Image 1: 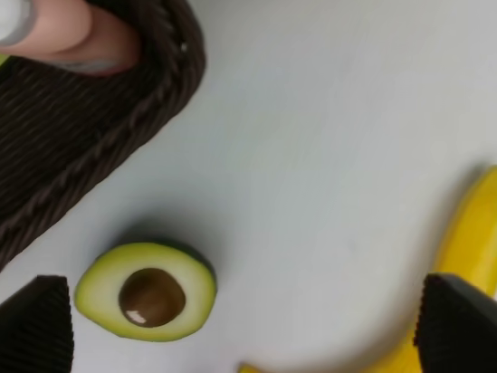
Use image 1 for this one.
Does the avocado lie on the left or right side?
left

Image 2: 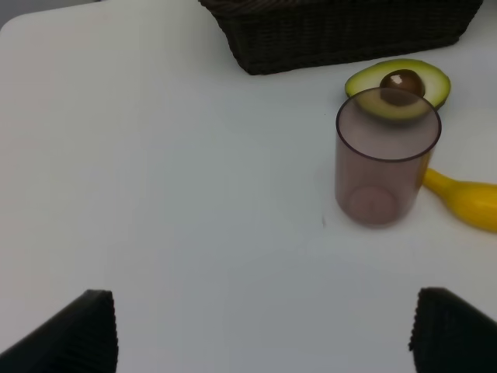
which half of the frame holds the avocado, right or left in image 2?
right

